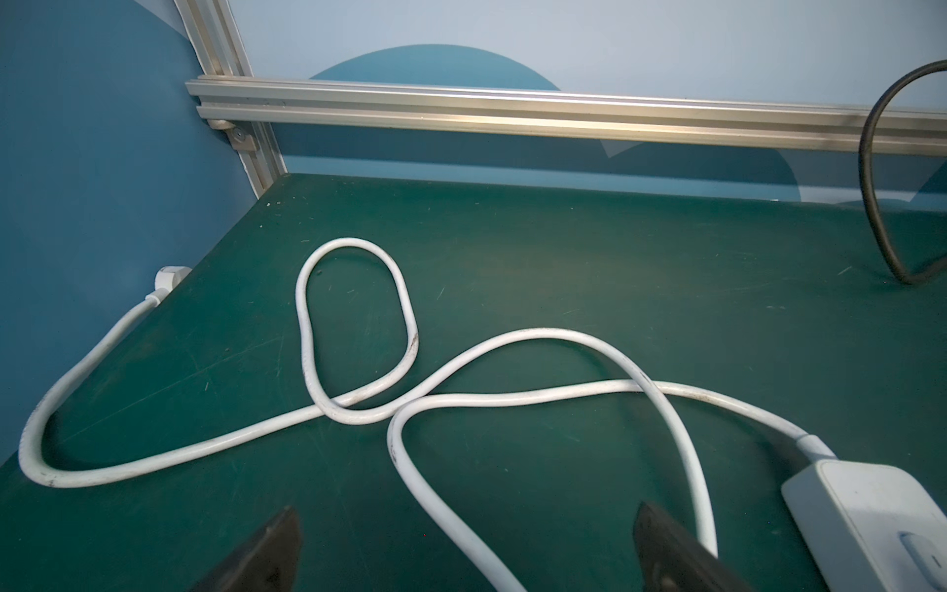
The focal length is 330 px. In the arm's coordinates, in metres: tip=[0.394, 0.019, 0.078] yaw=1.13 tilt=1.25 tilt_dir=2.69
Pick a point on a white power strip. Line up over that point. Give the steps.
White power strip: pixel (850, 535)
Where the gripper would land: (464, 565)
Error right in the picture ≈ 0.147 m
Error up in the picture ≈ 0.003 m
Picture right, in the arm's axes = (cos(yaw), sin(yaw)) = (cos(1.13), sin(1.13)) = (0.427, 0.904)
Picture up, in the arm's axes = (-sin(yaw), cos(yaw)) = (-0.904, 0.427)
Move = error right · picture right + error up · picture up = 0.147 · (0.427, 0.904) + 0.003 · (-0.904, 0.427) = (0.060, 0.134) m
Target = tip + move = (0.394, 0.019) + (0.060, 0.134) = (0.454, 0.153) m
Length of the move = √(0.060² + 0.134²) = 0.147 m
Lined up before moving (within 0.02 m)? 0.147 ≥ 0.02, so no
